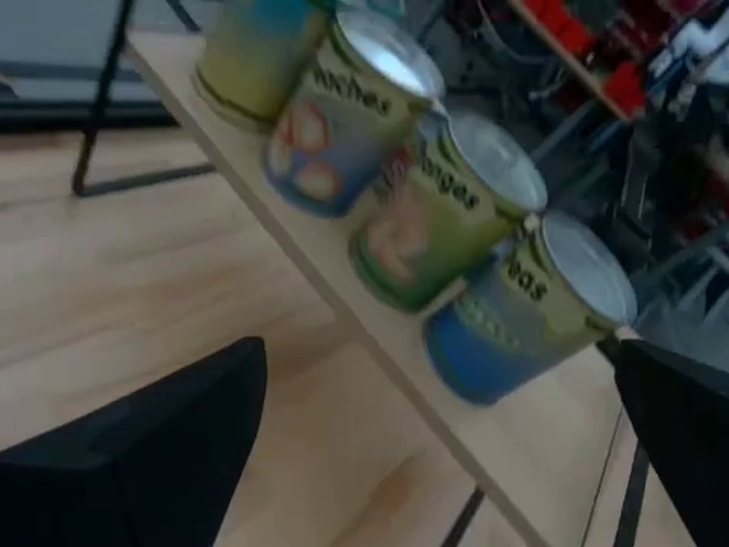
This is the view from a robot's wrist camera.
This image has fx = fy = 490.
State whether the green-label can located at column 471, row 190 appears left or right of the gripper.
right
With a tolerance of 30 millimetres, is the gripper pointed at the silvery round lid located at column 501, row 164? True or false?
false
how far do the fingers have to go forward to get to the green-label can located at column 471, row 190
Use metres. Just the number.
0.138
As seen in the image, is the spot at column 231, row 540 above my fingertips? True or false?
false
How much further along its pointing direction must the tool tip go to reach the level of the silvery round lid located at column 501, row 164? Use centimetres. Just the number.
16.4
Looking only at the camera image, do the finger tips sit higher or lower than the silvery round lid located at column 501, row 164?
lower
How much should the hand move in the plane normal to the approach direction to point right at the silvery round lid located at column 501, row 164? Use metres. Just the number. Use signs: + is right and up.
[0.039, 0.023]
